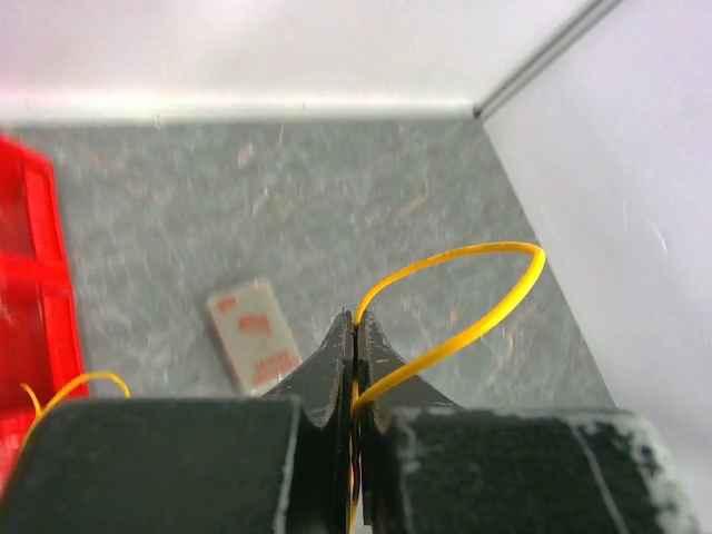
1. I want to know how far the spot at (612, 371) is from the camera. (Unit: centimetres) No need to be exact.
~76 cm
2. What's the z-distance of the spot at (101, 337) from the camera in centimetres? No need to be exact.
~41 cm
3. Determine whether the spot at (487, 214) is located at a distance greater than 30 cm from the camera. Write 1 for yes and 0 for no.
1
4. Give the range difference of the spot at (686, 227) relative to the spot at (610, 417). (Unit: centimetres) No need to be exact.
~61 cm
